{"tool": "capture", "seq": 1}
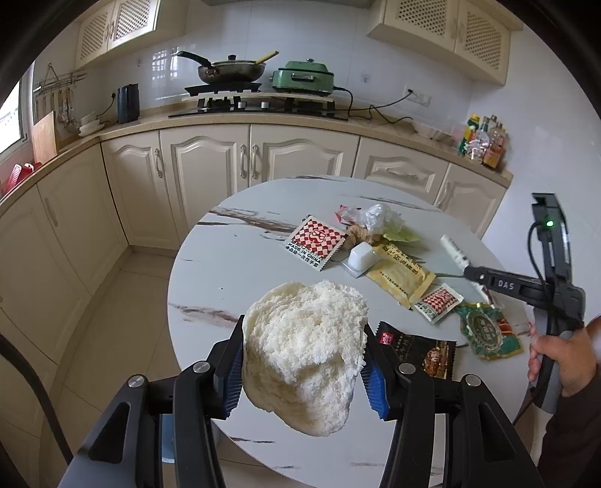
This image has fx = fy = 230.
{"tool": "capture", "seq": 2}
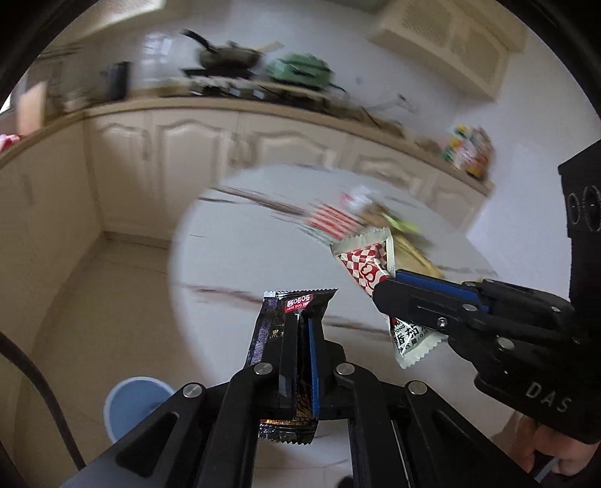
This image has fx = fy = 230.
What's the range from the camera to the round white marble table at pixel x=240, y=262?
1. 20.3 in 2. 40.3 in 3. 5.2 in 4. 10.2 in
4
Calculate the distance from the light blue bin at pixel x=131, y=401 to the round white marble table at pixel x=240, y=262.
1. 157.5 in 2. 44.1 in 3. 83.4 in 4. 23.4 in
4
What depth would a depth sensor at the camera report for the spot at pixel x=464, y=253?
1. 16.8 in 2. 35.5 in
1
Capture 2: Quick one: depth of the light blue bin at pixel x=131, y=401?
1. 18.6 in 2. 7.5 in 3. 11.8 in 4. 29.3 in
1
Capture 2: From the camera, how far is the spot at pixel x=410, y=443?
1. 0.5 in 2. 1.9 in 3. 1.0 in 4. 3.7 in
2
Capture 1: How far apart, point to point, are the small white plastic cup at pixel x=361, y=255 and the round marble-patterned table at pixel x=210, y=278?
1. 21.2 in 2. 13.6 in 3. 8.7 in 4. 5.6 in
3
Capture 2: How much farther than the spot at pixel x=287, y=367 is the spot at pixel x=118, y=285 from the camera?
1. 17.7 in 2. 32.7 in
2
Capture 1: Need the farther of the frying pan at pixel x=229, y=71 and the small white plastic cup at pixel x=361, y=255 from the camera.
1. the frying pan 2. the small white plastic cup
1
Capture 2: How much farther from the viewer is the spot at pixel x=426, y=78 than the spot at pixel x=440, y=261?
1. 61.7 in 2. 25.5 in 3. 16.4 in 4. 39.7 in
2
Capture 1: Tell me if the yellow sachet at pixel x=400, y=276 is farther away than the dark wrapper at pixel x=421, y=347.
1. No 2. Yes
2
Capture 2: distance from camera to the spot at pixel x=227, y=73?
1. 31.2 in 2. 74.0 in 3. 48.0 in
1
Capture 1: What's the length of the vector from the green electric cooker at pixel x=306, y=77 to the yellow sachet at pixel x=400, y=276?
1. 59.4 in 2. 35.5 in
2
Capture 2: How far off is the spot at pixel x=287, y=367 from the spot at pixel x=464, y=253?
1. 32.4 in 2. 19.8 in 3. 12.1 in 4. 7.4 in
2
